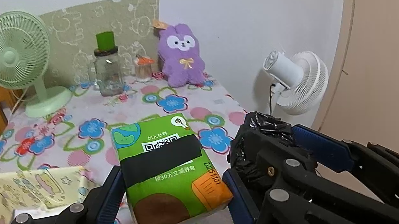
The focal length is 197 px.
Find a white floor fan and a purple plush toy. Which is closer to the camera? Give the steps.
White floor fan: pixel (298, 81), depth ≈ 65.7 cm
Purple plush toy: pixel (182, 55), depth ≈ 58.1 cm
Compare the depths: 58.1 < 65.7
Answer: purple plush toy
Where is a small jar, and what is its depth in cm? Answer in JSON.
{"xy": [144, 68], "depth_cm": 61.7}
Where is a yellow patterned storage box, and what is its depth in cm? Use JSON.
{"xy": [20, 202], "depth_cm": 23.0}
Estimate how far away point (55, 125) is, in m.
0.459
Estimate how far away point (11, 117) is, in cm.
49.8
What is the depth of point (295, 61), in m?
0.707
